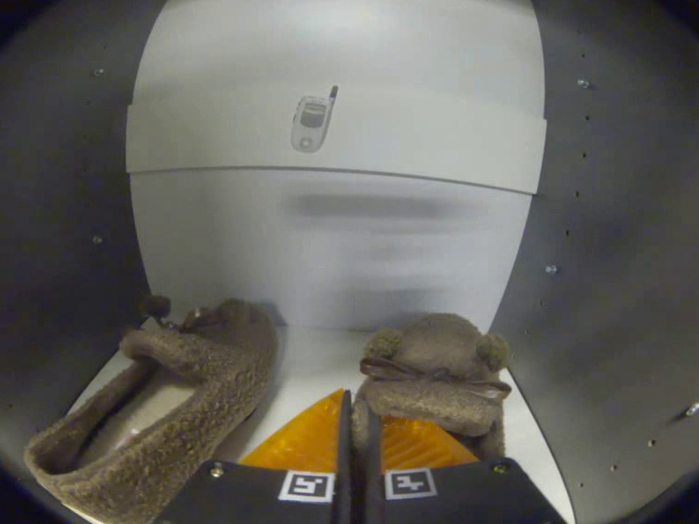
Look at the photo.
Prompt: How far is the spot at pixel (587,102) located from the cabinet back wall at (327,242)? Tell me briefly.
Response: It comes to 21.8 centimetres.

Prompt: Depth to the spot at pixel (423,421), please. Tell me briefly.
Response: Somewhere near 10.3 centimetres.

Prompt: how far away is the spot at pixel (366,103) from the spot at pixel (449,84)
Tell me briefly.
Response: That's roughly 6.1 centimetres.

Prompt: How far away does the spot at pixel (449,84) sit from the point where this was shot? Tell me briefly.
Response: About 16.8 centimetres.

